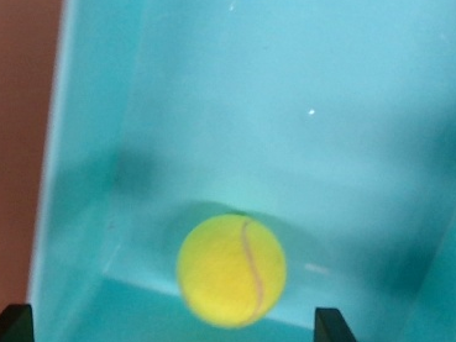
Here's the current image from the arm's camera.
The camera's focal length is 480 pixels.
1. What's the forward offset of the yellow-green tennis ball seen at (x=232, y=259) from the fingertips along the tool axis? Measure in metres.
Still 0.105 metres.
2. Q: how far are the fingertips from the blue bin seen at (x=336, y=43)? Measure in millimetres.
Around 184 millimetres, I'd say.
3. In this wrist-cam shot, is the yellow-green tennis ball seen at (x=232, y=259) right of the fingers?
yes
